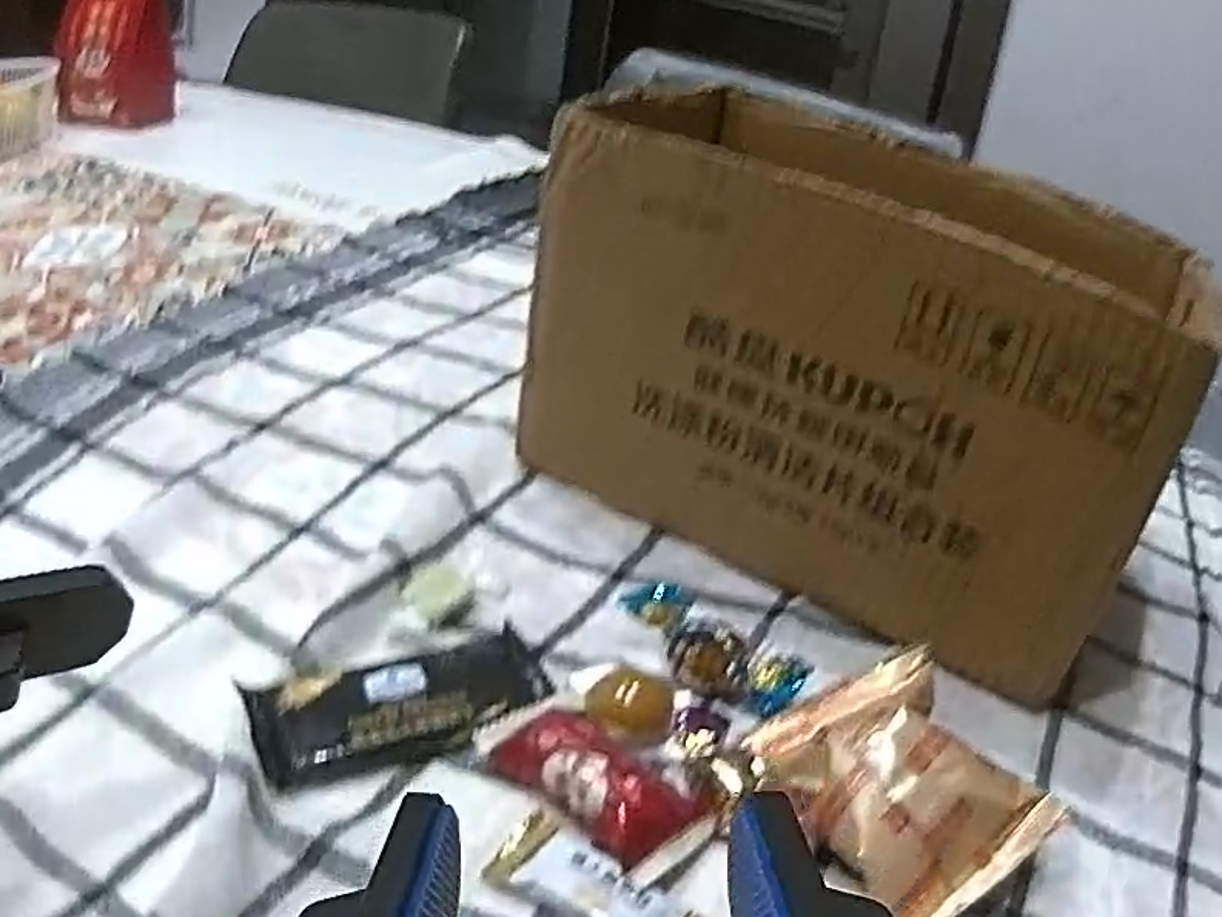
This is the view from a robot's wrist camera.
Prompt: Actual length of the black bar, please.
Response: 9.1 cm.

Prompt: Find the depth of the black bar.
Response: 27.6 cm.

